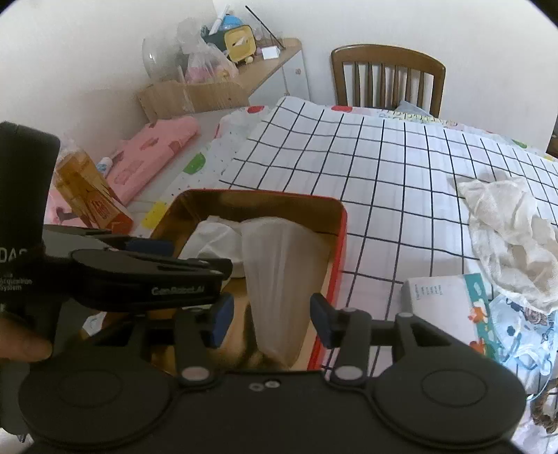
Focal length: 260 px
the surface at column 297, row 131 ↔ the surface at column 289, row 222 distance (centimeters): 25
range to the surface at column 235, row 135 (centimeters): 44
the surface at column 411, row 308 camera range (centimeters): 19
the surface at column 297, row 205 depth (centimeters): 24
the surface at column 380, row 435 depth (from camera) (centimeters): 4
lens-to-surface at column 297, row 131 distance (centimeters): 41
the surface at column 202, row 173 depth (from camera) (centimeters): 40
